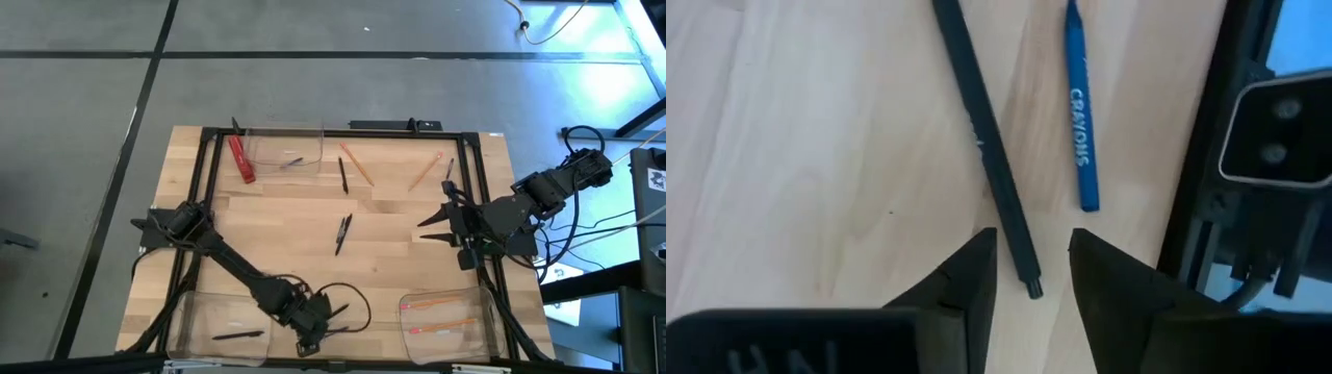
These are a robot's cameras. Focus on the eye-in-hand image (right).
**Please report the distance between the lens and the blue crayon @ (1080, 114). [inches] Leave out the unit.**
5.5

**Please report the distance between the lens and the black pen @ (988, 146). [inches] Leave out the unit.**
5.3

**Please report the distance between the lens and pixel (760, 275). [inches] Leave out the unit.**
4.7

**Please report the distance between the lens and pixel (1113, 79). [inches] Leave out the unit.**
5.8

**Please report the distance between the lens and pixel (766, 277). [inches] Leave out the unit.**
4.7

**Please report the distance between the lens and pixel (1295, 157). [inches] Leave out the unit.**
4.9

